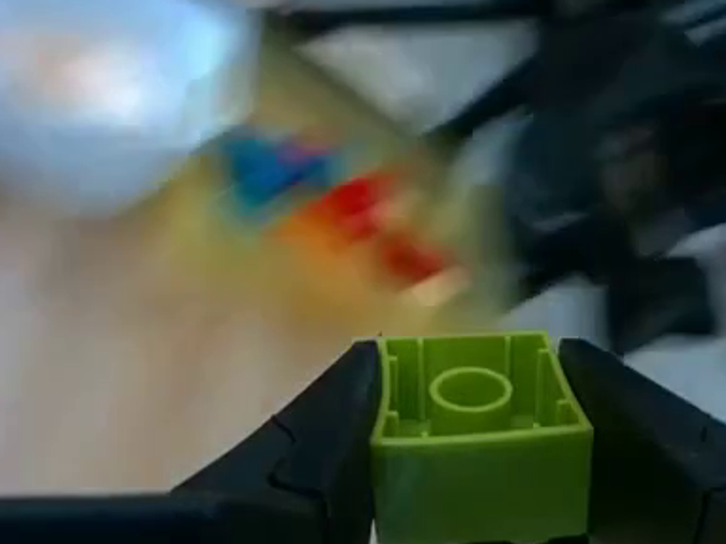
the lime block z distance from camera = 8.1 cm
width of the lime block = 3.1 cm
